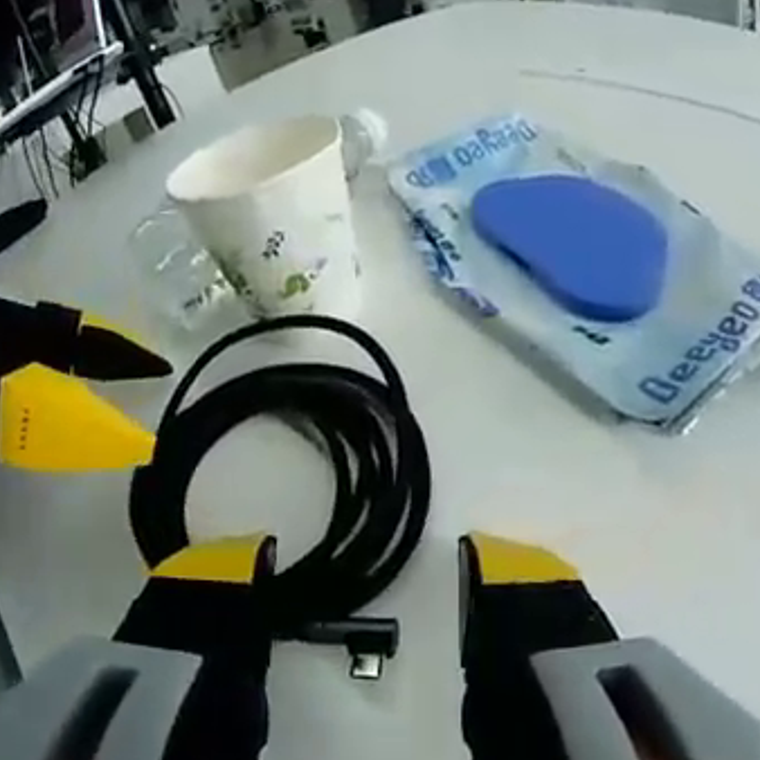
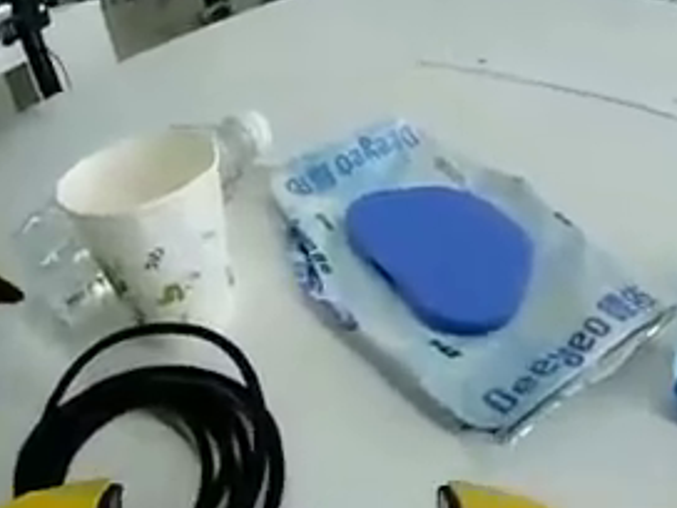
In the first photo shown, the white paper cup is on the left.
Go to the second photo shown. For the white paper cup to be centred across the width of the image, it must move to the right.
